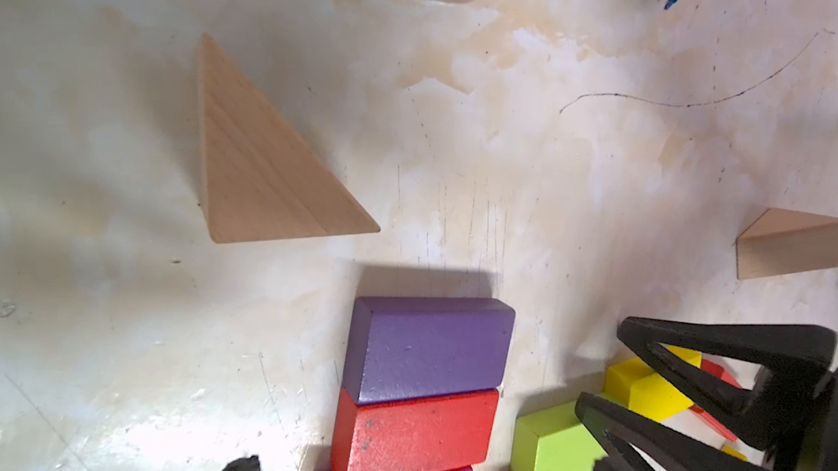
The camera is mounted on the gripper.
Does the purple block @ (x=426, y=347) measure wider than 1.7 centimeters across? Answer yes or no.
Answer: yes
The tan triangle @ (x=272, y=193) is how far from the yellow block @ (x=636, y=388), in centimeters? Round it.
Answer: 21 centimeters
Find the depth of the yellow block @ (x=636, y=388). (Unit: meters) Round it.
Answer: 0.22 meters
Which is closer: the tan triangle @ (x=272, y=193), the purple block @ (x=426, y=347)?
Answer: the tan triangle
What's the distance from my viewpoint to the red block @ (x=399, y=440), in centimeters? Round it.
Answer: 15 centimeters
